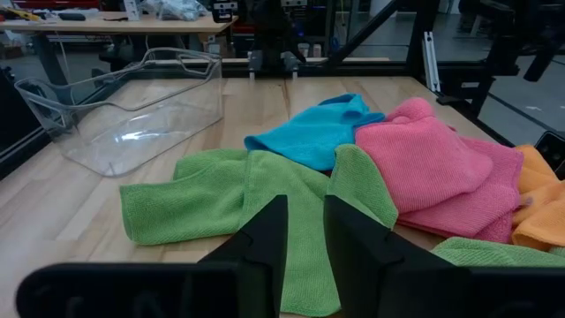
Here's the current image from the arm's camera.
1. Given the green microfiber towel seen at (x=465, y=252) and the pink towel seen at (x=450, y=172), which one is farther from the end-effector's fingertips?
The pink towel.
2. To get to the green microfiber towel seen at (x=465, y=252), does the blue towel seen at (x=305, y=140) need to travel up or down in the frame?
Down.
3. In the camera view, which way is the blue towel seen at (x=305, y=140) from the pink towel seen at (x=450, y=172): left or right?
Left.
4. In comparison to the blue towel seen at (x=305, y=140), how is the green microfiber towel seen at (x=465, y=252) placed relative to the camera: closer or farther?
Closer.
